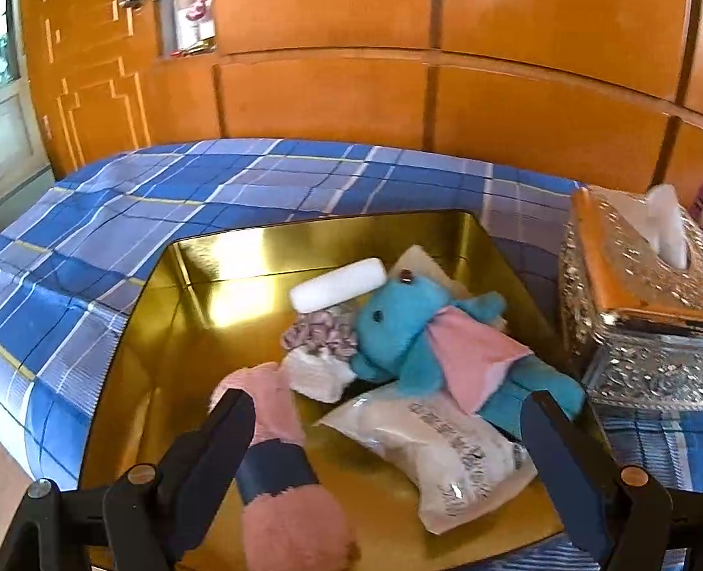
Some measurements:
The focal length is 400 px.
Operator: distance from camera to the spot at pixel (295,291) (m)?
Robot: I'd estimate 0.23 metres.
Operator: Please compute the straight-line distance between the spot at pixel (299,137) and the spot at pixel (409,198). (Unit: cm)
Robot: I'd say 30 centimetres.
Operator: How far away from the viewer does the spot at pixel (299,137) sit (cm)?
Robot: Approximately 65 centimetres.
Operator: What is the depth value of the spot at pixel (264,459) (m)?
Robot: Maybe 0.18 metres.
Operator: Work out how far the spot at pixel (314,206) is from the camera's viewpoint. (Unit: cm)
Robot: Somewhere near 45 centimetres.
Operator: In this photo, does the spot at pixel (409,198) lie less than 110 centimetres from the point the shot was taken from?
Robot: Yes.
